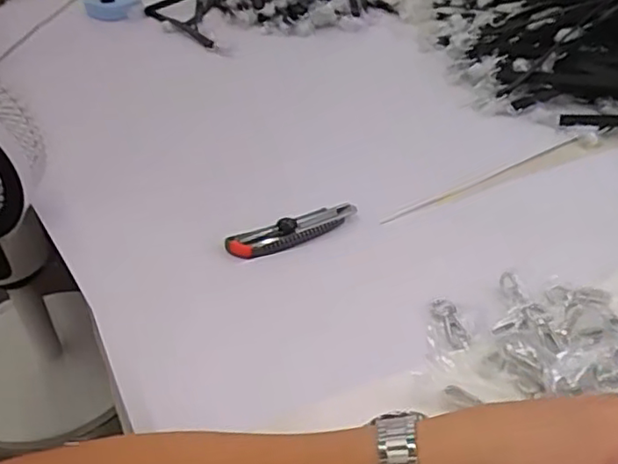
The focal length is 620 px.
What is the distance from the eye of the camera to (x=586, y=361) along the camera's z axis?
0.495m

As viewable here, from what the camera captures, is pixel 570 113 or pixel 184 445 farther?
pixel 570 113

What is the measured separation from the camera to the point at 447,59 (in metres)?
1.040

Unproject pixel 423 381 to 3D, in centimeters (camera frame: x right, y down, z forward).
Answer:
(9.0, 11.8, 49.3)

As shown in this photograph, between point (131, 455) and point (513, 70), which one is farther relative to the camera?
point (513, 70)

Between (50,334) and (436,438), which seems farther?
(50,334)

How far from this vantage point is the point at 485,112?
917 mm

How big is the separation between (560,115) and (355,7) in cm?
54.5

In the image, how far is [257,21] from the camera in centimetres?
121.8

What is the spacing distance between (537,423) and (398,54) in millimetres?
906

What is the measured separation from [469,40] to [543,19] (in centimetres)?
12.2

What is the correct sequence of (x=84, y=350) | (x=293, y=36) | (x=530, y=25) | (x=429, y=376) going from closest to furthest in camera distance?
(x=429, y=376)
(x=84, y=350)
(x=530, y=25)
(x=293, y=36)

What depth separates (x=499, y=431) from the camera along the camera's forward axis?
0.329 metres

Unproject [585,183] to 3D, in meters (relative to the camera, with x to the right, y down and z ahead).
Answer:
(0.292, -0.052, 0.665)

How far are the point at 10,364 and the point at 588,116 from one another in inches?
34.89

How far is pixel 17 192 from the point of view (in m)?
0.621

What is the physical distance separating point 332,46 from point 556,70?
44.9 centimetres

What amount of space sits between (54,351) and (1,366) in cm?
8.9

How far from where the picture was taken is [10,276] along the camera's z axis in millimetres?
732

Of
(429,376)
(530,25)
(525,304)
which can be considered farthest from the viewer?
(530,25)

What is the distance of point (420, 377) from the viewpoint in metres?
0.493

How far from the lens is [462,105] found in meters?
0.957

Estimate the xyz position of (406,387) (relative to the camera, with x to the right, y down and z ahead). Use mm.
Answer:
(77, 123, 493)
